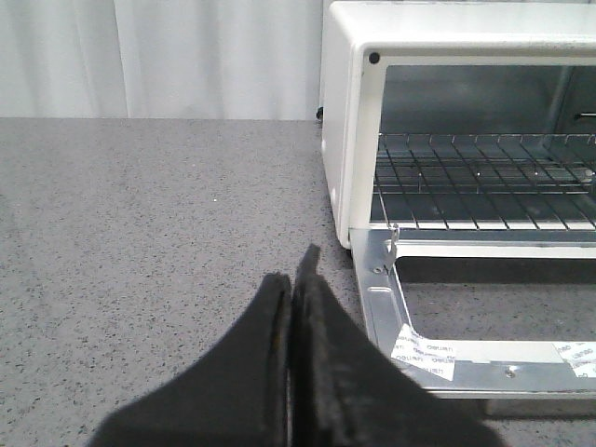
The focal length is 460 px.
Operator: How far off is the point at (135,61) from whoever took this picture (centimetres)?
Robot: 70.9
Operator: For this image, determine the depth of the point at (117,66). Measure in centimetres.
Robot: 71.2
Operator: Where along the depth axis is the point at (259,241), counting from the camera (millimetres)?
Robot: 457
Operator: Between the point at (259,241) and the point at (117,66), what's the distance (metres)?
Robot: 0.431
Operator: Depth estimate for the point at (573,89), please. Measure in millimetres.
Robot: 564
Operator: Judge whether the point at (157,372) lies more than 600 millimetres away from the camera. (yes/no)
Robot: no
